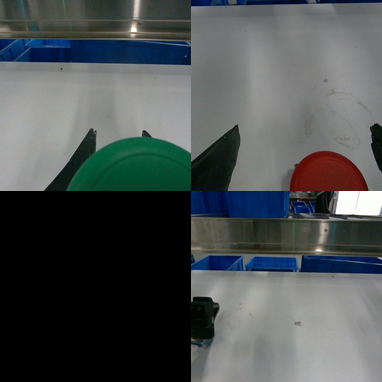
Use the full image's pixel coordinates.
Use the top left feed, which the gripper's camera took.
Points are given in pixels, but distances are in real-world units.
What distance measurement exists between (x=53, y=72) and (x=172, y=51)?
1.571 feet

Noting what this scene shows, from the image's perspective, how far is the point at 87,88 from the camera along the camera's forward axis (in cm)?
32.3

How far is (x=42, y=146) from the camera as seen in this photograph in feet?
0.80

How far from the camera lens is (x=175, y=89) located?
1.016 feet

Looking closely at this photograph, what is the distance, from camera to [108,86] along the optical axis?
324 mm

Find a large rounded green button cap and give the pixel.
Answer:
(148, 166)

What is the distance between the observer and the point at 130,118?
0.880ft

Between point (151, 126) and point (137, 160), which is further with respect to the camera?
point (151, 126)

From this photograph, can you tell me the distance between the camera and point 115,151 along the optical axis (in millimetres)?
64

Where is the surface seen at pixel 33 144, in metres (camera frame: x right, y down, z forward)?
(-0.094, 0.075, 0.246)

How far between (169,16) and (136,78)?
0.416ft

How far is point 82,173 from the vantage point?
5.7 cm

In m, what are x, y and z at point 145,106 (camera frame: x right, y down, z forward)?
(0.090, 0.019, 0.285)

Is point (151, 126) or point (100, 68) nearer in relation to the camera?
point (151, 126)

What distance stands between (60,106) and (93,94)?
0.07 meters

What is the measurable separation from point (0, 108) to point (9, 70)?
0.12 metres

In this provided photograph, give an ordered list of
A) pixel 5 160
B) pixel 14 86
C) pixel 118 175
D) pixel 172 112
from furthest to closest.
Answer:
pixel 14 86 → pixel 172 112 → pixel 5 160 → pixel 118 175

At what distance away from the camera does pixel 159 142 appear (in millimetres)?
67
